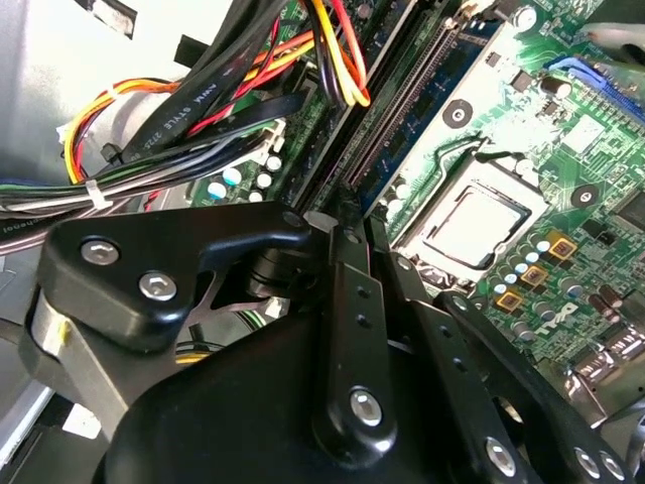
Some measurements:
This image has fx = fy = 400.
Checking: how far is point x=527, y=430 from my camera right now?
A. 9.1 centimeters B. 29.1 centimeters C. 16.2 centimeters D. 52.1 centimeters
A
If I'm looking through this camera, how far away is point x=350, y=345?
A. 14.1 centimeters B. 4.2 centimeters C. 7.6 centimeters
C
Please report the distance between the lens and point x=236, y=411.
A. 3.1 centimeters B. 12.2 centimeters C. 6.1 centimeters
C
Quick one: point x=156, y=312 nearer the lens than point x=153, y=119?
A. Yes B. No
A
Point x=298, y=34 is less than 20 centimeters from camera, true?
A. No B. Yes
B
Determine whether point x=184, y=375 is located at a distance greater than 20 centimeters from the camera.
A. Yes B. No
B
